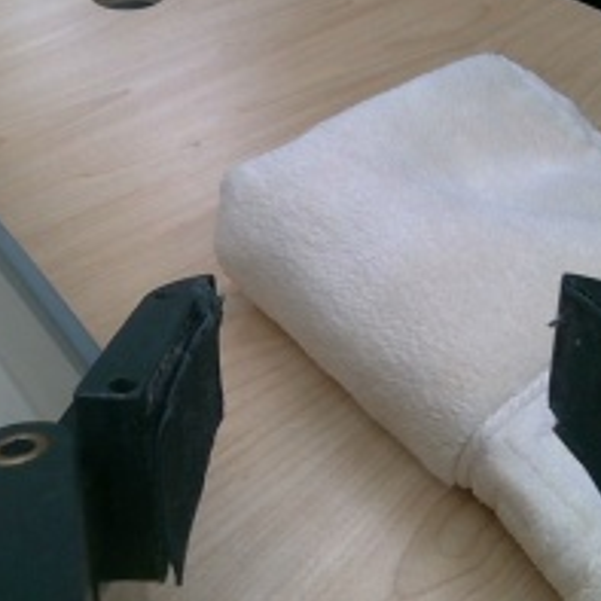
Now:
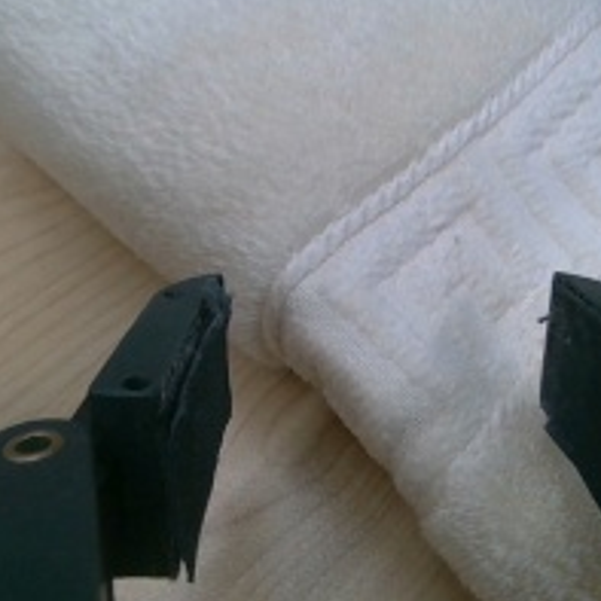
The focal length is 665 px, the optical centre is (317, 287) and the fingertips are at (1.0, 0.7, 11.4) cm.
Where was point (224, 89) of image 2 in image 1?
[442, 304]
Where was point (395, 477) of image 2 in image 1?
[547, 568]
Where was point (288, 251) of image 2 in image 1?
[486, 414]
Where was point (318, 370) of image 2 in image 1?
[500, 491]
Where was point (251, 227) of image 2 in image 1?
[462, 396]
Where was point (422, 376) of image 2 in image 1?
[572, 501]
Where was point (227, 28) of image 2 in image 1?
[441, 263]
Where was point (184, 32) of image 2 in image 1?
[414, 263]
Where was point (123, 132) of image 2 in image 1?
[372, 324]
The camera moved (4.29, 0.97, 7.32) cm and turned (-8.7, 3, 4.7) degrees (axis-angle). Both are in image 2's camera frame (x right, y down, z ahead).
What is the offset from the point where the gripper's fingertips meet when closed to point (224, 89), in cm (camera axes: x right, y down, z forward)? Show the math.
Match in image 1: (442, 304)
Lens distortion: small
Without the rotation = (442, 304) rotated by (8.7, -3, -4.7) degrees = (404, 194)
Parallax in x = 404 - 224 = 180 px
Pixels from centre = 404 - 317 = 87 px
Depth = (focal length * move right - pixels from centre * move ahead) / parallax = (665 * 4.29 - 87 * 7.32) / 180 = (2852.85 - 636.84) / 180 = 2216.01 / 180 = 12.3 cm
Right of the camera = (x - centre x) * depth / focal length = (224 - 317) * 12.3 / 665 = -1.7 cm
Down from the camera = (y - centre y) * depth / focal length = (89 - 287) * 12.3 / 665 = -3.7 cm
From the fingertips = (right, down, depth) - fingertips = (-1.7, -3.7, 12.3) - (1.0, 0.7, 11.4) = (-2.7, -4.4, 0.9) cm
Between the fingers? no
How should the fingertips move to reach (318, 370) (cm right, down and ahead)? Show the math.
Match in image 1: (500, 491)
Lens distortion: small
Without the rotation = (500, 491) rotated by (8.7, -3, -4.7) degrees = (469, 369)
Parallax in x = 469 - 318 = 151 px
Pixels from centre = 469 - 317 = 152 px
Depth = (focal length * move right - pixels from centre * move ahead) / parallax = (665 * 4.29 - 152 * 7.32) / 151 = (2852.85 - 1112.64) / 151 = 1740.21 / 151 = 11.5 cm
Right of the camera = (x - centre x) * depth / focal length = (318 - 317) * 11.5 / 665 = 0.0 cm
Down from the camera = (y - centre y) * depth / focal length = (370 - 287) * 11.5 / 665 = 1.4 cm
From the fingertips = (right, down, depth) - fingertips = (0.0, 1.4, 11.5) - (1.0, 0.7, 11.4) = (-1.0, 0.7, 0.1) cm
Between the fingers? yes
